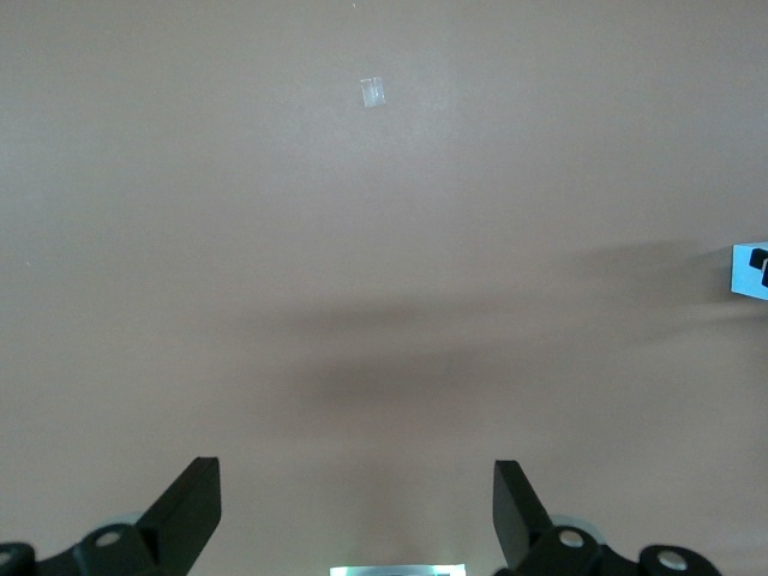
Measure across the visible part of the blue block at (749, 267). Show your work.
True size ≈ 6.2 cm
Endpoints: (749, 244), (749, 295)
Size in the image = 295 − 244 = 51 px
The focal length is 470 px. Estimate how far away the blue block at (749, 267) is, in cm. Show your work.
Depth = focal length × true size / size in the image = 470 × 6.2 / 51 = 57.1 cm
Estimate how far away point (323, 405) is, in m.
0.612
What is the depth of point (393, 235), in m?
0.564
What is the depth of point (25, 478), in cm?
63.8
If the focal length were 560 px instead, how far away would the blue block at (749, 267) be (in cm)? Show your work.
Depth = focal length × true size / size in the image = 560 × 6.2 / 51 = 68.1 cm
